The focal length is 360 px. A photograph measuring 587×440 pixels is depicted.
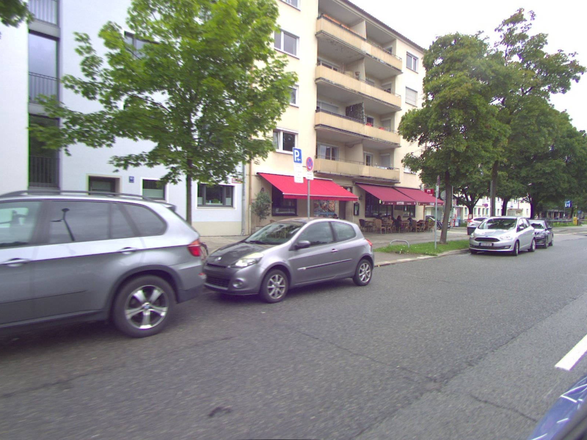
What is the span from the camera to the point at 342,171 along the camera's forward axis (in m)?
23.5

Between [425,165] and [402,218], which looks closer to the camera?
[425,165]

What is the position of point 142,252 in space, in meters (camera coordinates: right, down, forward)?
(-1.90, 0.40, 4.52)

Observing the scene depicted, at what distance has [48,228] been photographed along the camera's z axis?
395cm

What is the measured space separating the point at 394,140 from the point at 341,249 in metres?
21.9

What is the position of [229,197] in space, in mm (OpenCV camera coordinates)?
(-3449, -1195, 19453)

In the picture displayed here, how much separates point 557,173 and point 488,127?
33867 mm

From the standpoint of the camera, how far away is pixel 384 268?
10.9m

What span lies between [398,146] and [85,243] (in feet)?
89.1

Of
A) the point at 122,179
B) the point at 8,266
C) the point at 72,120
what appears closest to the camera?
the point at 8,266

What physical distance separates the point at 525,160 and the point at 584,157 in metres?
7.01

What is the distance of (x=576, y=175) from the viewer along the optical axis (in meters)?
49.1

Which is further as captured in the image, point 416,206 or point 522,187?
point 522,187

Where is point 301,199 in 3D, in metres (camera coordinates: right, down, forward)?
(0.49, -1.16, 21.66)

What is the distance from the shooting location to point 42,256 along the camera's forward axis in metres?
3.80

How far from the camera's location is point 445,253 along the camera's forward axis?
1498cm

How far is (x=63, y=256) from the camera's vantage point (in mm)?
3958

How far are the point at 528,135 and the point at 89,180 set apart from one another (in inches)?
947

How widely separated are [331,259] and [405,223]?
20623mm

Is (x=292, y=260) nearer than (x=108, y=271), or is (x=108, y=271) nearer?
(x=108, y=271)

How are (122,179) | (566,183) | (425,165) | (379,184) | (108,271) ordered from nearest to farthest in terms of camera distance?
(108,271), (122,179), (425,165), (379,184), (566,183)

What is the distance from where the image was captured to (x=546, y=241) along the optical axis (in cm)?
1865

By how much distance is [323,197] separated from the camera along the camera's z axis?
19594 mm
